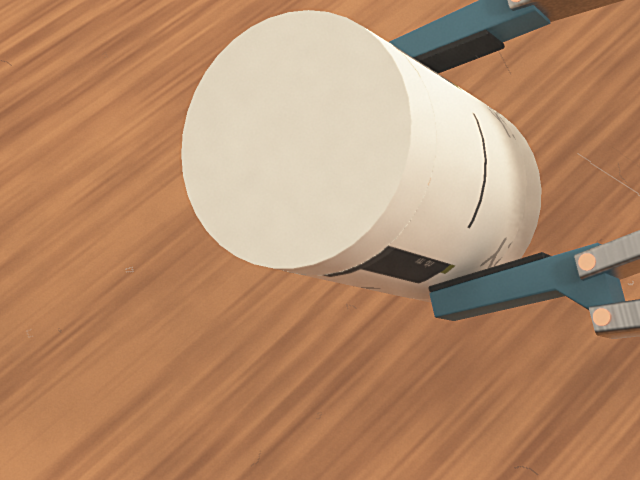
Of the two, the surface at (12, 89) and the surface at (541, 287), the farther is the surface at (12, 89).
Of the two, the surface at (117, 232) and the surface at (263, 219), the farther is the surface at (117, 232).
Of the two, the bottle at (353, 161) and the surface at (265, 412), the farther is the surface at (265, 412).
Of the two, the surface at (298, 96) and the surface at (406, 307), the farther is the surface at (406, 307).
